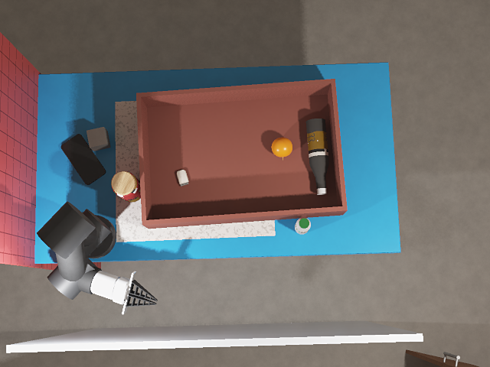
Order the plug located at (182, 177) and point (370, 2) by distance to the camera: which is closest? Answer: The plug located at (182, 177)
Is it more than 400 centimetres from the camera to the phone located at (83, 159)? Answer: No
Point (220, 58) or point (145, 134): which one is nearer the camera? Answer: Point (145, 134)
Is point (139, 19) or point (132, 177) the nearer one? Answer: Point (132, 177)
how far away is the plug located at (182, 177) from point (370, 2)
Round it. Say it as you would aloud. Answer: One hundred fifty-three centimetres
From this vantage point, how far off is point (279, 83)? Round it. Say it as you would aloud. Answer: Two hundred eight centimetres
